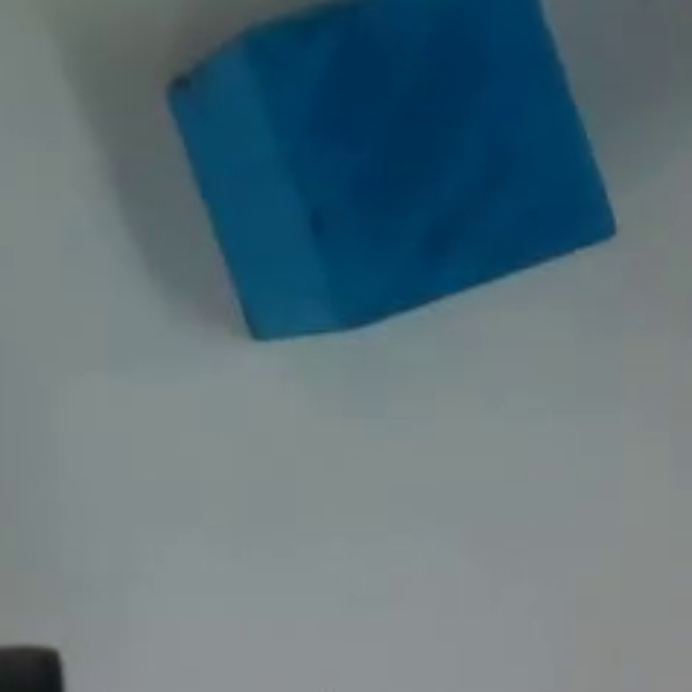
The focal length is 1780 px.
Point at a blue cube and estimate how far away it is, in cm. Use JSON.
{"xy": [389, 156], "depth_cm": 27.4}
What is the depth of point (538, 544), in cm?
32.5
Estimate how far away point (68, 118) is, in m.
0.31
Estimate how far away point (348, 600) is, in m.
0.32
